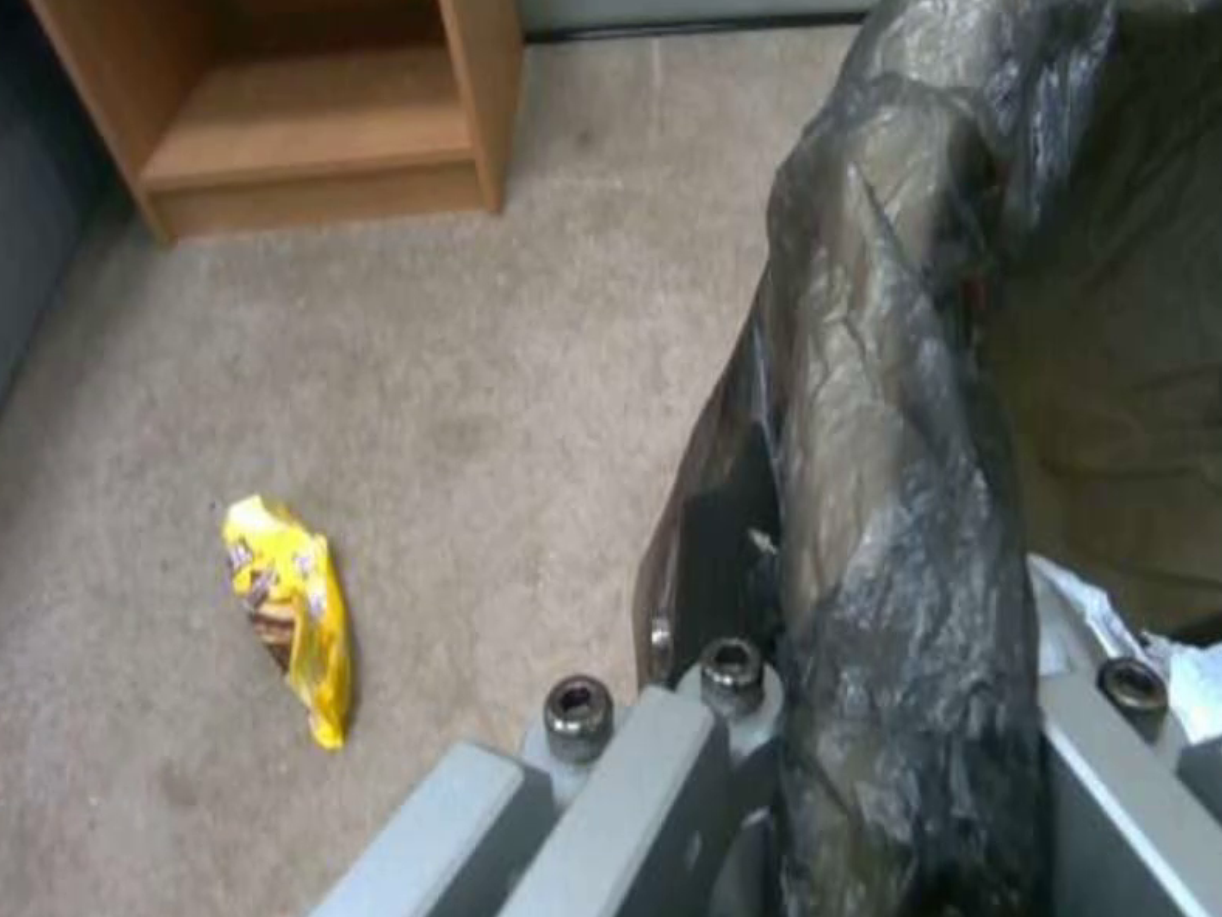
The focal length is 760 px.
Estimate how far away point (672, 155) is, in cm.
92.5
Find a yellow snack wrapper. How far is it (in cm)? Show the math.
Pixel: (282, 576)
Endpoints: (256, 633), (344, 608)
Span in the image = √((344 - 256)² + (633 - 608)²) = 91 px
Actual span ≈ 7.3 cm
Depth = focal length · actual span / span in the image = 760 · 7.3 / 91 = 61.0 cm
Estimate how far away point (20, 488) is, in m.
0.699
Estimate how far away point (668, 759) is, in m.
0.092
